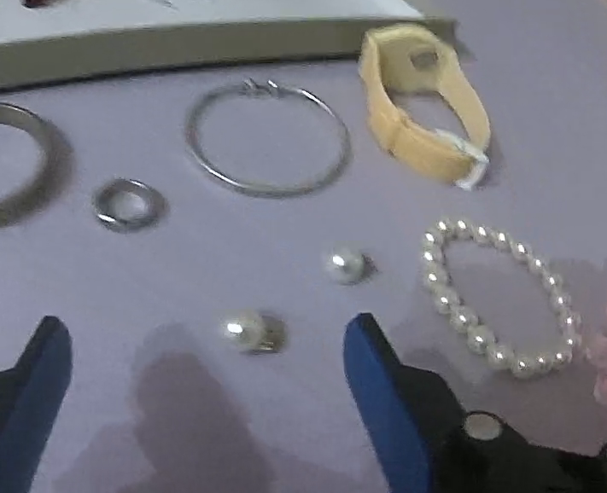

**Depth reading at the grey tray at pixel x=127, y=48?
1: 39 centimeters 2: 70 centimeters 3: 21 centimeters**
3

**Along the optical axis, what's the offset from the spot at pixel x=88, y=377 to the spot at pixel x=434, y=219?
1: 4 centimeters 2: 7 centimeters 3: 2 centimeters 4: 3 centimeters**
2

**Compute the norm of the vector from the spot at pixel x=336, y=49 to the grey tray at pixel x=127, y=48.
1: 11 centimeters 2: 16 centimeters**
1

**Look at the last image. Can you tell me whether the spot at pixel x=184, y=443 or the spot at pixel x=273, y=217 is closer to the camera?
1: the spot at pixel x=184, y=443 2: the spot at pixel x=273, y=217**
1

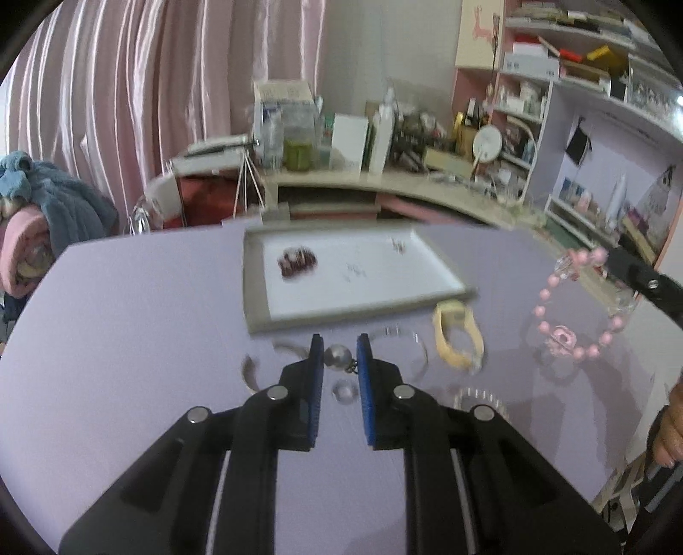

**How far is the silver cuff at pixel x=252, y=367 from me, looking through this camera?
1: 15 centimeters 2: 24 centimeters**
2

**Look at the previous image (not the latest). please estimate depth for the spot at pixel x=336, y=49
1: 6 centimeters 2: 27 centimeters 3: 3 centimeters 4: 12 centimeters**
2

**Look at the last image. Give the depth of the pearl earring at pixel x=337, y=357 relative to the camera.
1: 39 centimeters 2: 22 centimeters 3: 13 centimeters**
3

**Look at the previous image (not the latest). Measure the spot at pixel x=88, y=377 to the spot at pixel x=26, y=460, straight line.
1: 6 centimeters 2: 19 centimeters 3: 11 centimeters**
1

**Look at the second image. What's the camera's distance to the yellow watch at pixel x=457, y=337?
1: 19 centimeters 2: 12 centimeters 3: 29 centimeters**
3

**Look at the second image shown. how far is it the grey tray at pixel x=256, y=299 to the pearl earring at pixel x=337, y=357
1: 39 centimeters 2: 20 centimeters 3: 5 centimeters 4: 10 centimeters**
2

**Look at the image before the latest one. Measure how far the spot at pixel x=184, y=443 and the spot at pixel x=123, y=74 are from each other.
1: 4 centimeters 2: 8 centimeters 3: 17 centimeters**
3

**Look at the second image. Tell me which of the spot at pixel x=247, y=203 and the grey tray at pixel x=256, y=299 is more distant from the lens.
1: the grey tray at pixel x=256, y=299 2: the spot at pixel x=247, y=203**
2

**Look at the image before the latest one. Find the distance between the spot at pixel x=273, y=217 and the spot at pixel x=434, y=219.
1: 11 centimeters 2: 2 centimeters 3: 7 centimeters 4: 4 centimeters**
3

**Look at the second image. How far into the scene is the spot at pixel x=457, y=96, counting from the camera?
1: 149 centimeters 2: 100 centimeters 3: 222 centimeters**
2

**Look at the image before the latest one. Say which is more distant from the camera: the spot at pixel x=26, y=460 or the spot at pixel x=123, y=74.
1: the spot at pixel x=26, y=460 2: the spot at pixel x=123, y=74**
2

